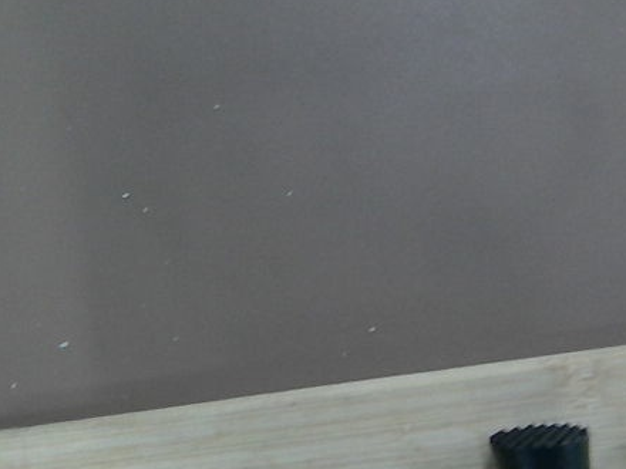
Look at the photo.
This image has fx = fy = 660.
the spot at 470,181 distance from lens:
26.4cm
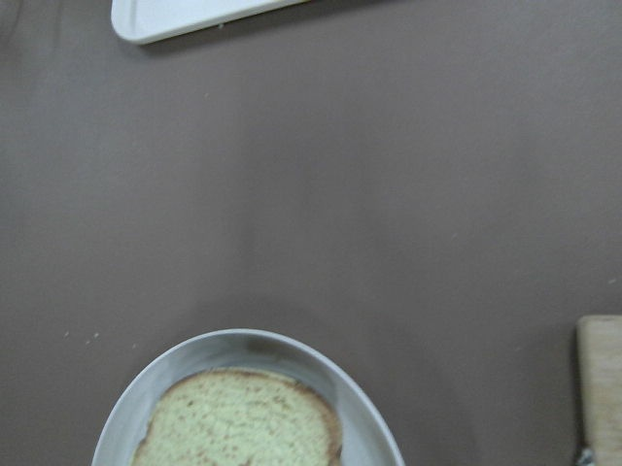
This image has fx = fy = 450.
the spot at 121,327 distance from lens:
32.3cm
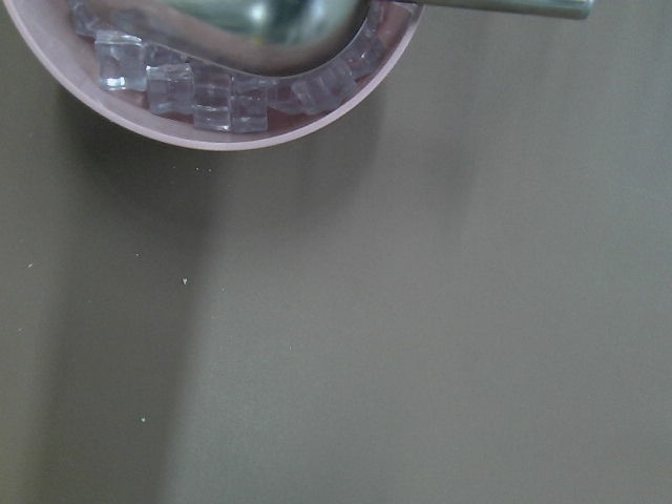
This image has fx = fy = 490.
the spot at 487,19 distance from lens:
32.2cm
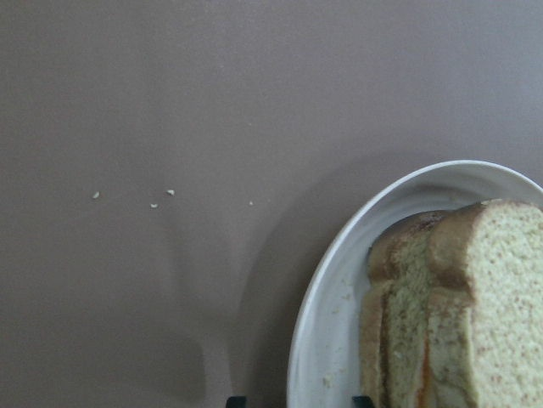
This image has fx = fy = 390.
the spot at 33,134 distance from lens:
14.7cm
